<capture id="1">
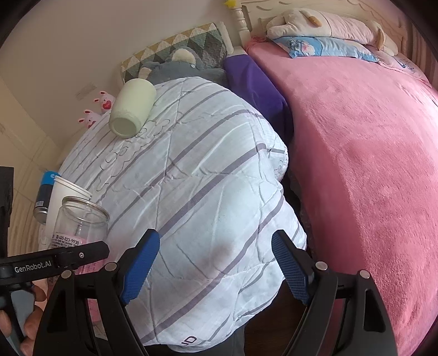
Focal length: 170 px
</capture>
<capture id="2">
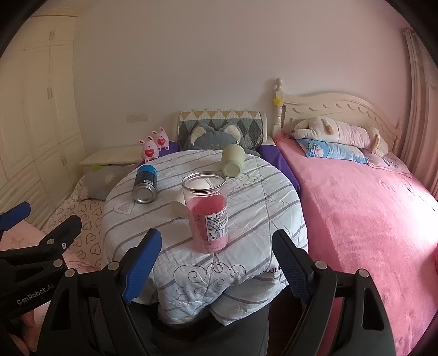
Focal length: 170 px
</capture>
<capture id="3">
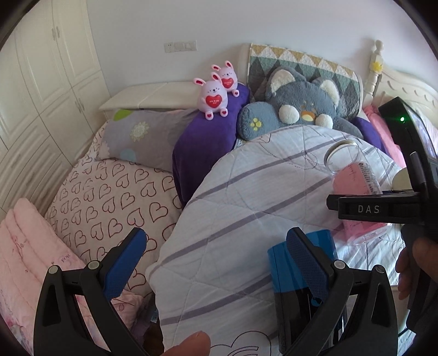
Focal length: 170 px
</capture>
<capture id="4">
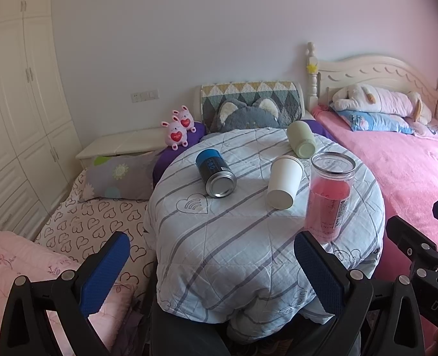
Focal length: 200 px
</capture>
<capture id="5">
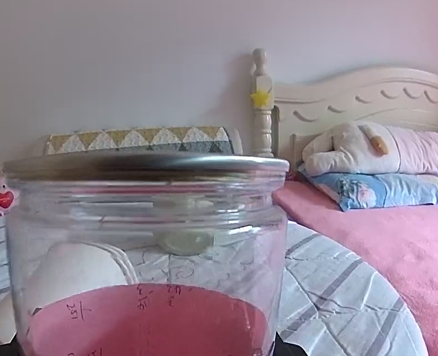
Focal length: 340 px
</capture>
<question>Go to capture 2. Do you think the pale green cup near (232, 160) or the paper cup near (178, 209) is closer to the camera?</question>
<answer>paper cup</answer>
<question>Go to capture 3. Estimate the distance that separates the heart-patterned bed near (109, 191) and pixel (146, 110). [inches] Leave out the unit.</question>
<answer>22.1</answer>
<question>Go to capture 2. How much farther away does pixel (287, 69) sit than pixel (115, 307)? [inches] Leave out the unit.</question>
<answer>39.3</answer>
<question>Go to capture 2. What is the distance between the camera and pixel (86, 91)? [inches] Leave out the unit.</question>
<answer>49.3</answer>
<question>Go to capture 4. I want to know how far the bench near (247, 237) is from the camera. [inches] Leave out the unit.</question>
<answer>12.3</answer>
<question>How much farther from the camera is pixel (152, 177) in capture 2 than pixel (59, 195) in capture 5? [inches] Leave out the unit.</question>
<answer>14.3</answer>
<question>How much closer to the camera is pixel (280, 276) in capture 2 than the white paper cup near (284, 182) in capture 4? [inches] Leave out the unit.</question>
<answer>2.2</answer>
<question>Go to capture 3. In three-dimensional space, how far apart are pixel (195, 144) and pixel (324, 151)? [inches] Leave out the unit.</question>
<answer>14.3</answer>
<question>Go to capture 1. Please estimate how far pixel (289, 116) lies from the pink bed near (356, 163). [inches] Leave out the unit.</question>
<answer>10.1</answer>
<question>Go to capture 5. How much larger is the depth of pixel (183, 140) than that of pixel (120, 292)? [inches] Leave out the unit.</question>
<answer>43.7</answer>
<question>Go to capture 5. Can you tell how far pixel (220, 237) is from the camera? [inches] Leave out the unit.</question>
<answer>2.6</answer>
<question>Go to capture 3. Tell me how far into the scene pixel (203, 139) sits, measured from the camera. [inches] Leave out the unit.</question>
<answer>20.2</answer>
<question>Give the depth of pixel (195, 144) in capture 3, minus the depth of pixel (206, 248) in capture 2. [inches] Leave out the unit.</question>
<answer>8.9</answer>
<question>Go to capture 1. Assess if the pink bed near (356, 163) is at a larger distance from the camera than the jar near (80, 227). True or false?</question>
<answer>true</answer>
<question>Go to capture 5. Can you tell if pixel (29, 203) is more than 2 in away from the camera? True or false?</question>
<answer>true</answer>
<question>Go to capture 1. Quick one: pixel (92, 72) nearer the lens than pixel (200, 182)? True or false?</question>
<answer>false</answer>
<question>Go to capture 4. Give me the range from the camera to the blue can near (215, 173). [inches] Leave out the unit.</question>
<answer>14.9</answer>
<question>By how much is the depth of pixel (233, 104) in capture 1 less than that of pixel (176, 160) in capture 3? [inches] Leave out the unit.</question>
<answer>11.5</answer>
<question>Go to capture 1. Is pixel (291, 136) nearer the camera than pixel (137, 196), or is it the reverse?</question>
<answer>pixel (137, 196)</answer>
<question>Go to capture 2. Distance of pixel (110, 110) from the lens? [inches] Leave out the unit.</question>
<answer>54.7</answer>
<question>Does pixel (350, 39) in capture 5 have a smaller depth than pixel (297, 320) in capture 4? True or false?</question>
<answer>false</answer>
